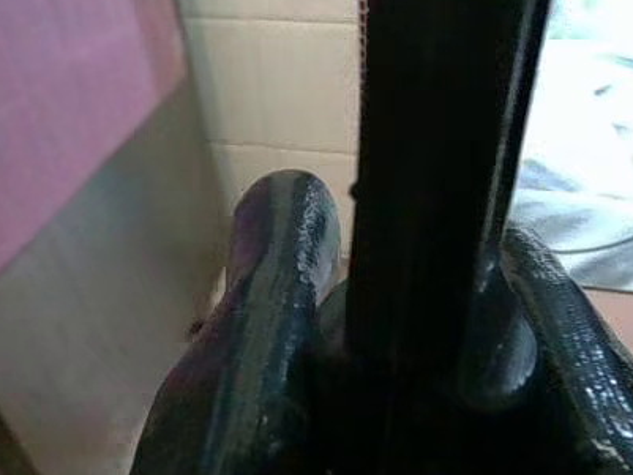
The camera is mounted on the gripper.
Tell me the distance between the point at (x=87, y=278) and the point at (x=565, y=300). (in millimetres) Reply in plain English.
I get 764 mm.
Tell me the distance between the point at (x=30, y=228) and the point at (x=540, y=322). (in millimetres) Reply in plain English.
I get 672 mm.
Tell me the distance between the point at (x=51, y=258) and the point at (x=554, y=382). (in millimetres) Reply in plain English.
I get 711 mm.
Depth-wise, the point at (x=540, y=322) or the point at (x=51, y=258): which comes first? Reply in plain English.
The nearer one is the point at (x=540, y=322).
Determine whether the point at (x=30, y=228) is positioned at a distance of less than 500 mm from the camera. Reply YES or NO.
NO
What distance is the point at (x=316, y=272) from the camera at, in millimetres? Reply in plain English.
About 77 mm.
